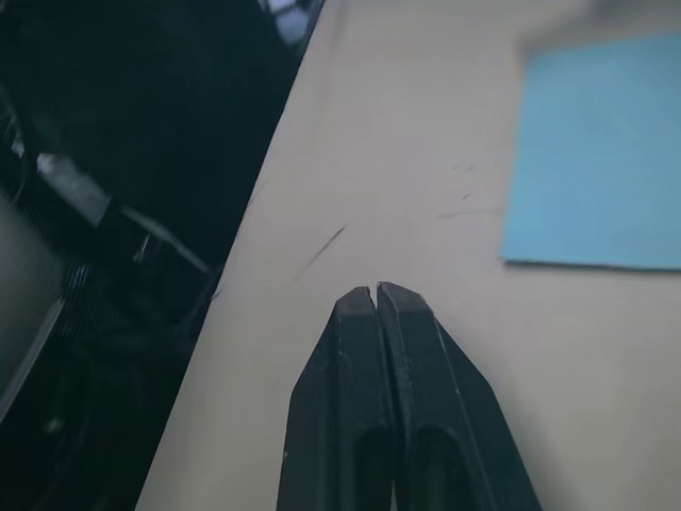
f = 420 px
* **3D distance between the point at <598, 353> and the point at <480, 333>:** 25 millimeters.
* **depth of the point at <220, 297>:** 150 millimeters.
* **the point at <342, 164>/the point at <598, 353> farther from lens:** The point at <342, 164>.
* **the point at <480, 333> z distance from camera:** 100 millimeters.
